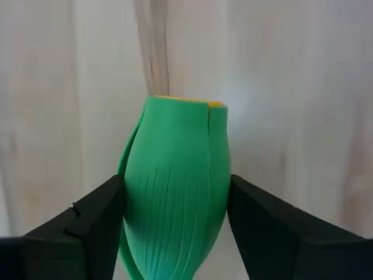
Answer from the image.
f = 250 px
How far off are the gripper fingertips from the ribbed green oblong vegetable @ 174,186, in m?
Looks like 0.015 m.
